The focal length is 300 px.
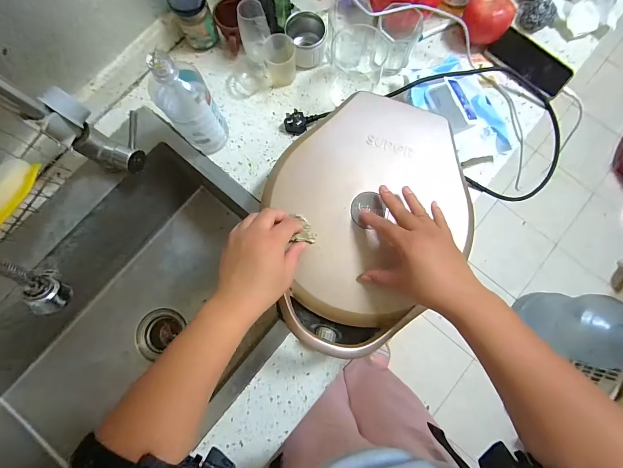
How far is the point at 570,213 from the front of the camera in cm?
136.2

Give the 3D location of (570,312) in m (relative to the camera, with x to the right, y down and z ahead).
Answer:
(0.861, 0.261, 0.988)

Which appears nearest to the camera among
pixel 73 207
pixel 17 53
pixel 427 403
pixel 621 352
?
pixel 17 53

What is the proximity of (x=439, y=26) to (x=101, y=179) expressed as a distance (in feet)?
2.149

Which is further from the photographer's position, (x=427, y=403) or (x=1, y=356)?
(x=427, y=403)

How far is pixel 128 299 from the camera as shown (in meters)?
0.659

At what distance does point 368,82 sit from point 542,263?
1268mm

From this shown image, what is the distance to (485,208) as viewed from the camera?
132.0 centimetres

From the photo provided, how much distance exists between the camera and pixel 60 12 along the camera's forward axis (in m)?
0.413

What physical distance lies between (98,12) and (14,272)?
0.388 metres

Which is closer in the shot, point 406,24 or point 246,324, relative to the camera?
point 246,324

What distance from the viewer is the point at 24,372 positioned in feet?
2.016

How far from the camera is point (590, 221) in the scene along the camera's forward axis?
1.350m

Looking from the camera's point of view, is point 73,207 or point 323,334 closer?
point 323,334

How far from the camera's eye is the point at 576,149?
1.592 metres

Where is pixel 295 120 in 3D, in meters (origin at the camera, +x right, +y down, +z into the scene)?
(-0.026, -0.189, 0.504)

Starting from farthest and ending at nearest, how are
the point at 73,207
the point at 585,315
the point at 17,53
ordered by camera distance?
the point at 585,315
the point at 73,207
the point at 17,53

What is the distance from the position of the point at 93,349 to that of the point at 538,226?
69.83 inches

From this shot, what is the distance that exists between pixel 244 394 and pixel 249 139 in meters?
0.411

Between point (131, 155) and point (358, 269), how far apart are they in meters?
0.378

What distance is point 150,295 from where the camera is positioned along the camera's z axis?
66.8cm

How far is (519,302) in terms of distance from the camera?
1.174 meters

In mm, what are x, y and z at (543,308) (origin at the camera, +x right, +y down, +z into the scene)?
(845, 272, 1081)
